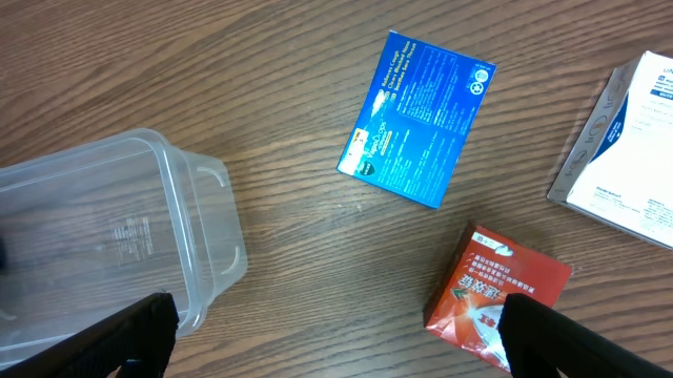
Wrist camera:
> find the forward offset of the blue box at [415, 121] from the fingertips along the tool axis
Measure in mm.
177
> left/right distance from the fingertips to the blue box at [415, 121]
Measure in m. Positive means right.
+0.059
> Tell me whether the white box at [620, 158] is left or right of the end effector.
right
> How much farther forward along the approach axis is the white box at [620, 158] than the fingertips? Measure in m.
0.139
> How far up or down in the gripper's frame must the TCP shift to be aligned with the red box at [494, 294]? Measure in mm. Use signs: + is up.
-98
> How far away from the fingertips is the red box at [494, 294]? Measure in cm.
19.0
